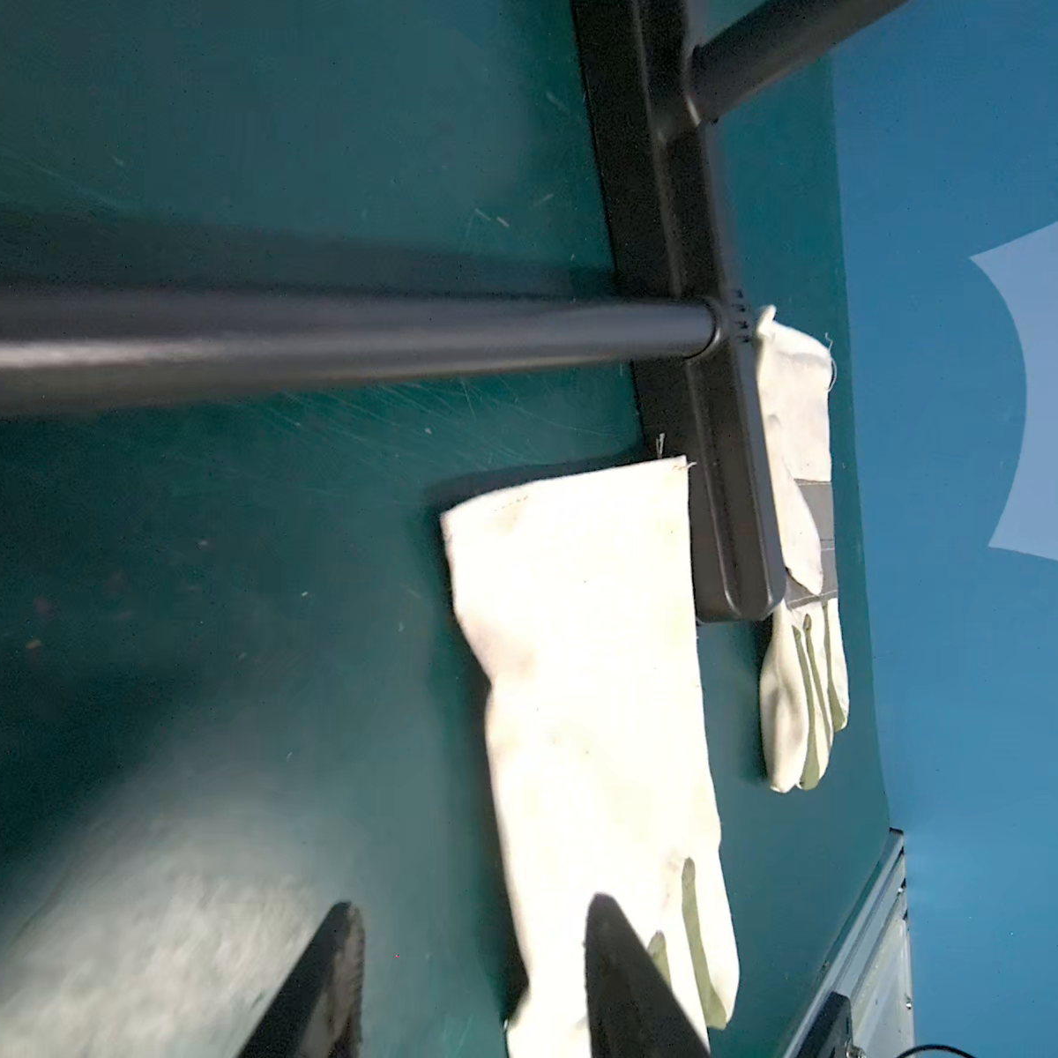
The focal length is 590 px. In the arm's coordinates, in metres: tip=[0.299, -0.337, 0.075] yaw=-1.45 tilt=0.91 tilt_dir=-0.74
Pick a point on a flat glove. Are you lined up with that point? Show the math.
Flat glove: pixel (590, 689)
Going straight down, the gripper lands at: (292, 820)
Offset right in the picture ≈ 0.104 m
Offset up in the picture ≈ 0.021 m
Picture right, in the arm's axes = (cos(yaw), sin(yaw)) = (cos(-1.45), sin(-1.45)) = (0.121, -0.993)
Picture up, in the arm's axes = (-sin(yaw), cos(yaw)) = (0.993, 0.121)
Move = offset right · picture right + offset up · picture up = 0.104 · (0.121, -0.993) + 0.021 · (0.993, 0.121) = (0.033, -0.101) m
New position = tip + move = (0.299, -0.337) + (0.033, -0.101) = (0.332, -0.438) m
Length of the move = √(0.033² + (-0.101)²) = 0.106 m
Lined up (within 0.02 m)? 0.106 ≥ 0.02, so no
